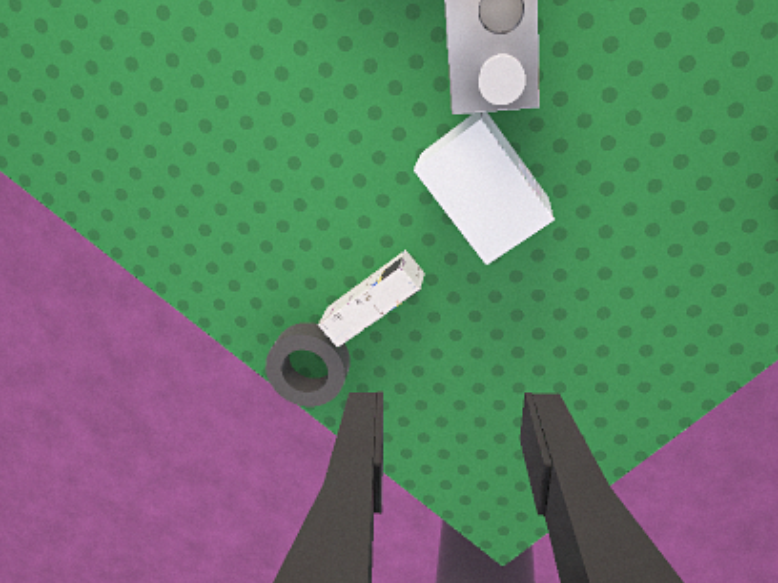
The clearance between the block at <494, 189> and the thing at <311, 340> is 0.119 m.
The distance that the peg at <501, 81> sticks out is 0.019 m.
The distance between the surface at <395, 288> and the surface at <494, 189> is 0.088 m.
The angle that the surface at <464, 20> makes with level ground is 0°.
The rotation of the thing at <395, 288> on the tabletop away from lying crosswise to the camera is 39°.
